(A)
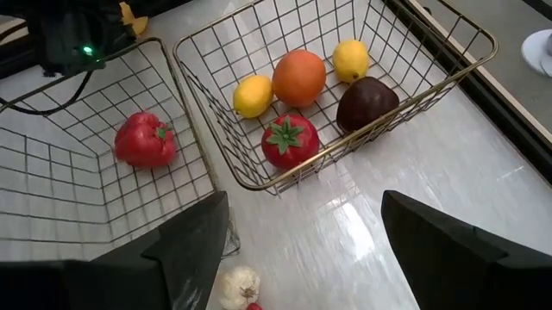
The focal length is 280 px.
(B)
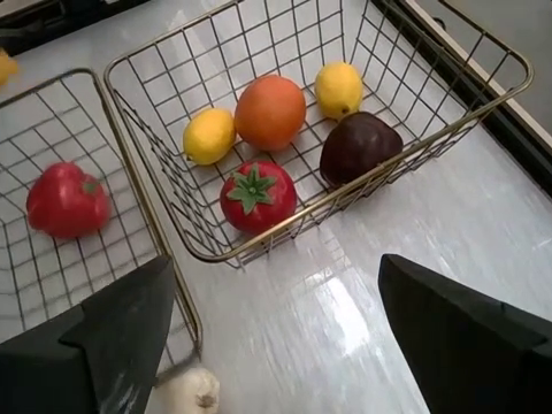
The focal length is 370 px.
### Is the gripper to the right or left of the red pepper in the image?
right

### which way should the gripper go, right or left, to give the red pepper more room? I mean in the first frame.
right

